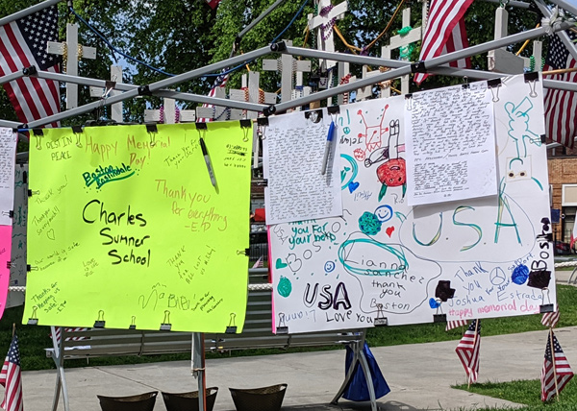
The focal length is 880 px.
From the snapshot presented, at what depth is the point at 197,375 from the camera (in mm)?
5480

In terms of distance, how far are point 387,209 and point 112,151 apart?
171 centimetres

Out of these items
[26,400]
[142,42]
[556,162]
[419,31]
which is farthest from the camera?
[556,162]

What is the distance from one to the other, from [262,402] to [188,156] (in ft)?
7.68

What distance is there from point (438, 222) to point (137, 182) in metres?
1.80

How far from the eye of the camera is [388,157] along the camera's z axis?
195 inches

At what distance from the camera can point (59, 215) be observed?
5461 mm

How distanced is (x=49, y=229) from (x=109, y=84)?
1013mm

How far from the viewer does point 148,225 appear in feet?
17.2

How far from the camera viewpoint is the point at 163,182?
206 inches

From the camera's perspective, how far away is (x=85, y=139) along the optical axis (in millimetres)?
5453

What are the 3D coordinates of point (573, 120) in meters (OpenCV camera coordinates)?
(2.36, -0.70, 7.29)

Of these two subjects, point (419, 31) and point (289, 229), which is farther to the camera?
point (419, 31)

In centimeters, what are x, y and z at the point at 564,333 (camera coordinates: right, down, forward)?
(365, 170, 1165)

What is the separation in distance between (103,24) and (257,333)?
2080 centimetres

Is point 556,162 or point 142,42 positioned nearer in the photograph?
point 142,42

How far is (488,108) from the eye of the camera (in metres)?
4.71

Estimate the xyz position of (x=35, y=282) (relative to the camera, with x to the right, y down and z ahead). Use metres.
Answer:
(-1.57, 0.48, 5.48)

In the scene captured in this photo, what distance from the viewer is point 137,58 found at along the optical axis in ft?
88.2

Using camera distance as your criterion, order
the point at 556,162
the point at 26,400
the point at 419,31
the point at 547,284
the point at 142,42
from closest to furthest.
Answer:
the point at 547,284, the point at 419,31, the point at 26,400, the point at 142,42, the point at 556,162

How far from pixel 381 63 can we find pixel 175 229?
1.55m

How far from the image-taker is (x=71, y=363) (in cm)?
916

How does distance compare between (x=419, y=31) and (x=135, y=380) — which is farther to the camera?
(x=135, y=380)
